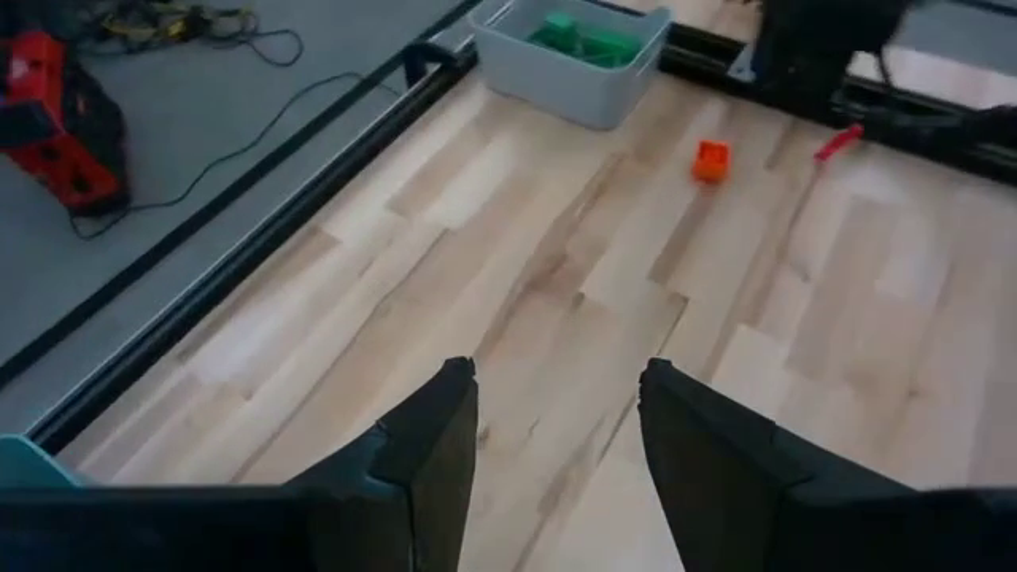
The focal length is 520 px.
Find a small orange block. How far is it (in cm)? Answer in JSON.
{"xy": [715, 153], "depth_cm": 51.3}
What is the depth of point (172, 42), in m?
2.224
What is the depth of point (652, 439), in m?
0.095
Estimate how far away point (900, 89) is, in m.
0.551
